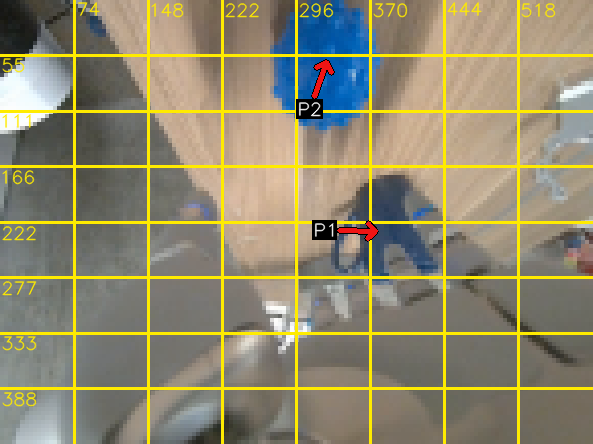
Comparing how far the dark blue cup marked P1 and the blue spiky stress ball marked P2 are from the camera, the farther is the dark blue cup.
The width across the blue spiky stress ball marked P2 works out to 5.7 cm.
